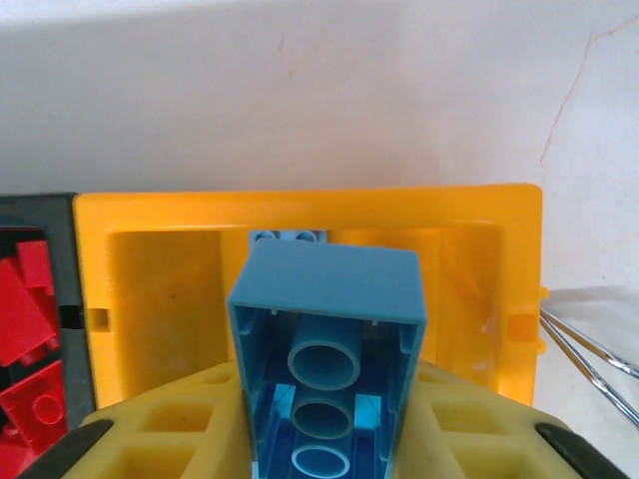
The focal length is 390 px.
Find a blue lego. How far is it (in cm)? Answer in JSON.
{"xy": [357, 363], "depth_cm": 7.3}
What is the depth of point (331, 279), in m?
0.07
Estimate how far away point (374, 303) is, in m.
0.07
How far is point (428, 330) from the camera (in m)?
0.17
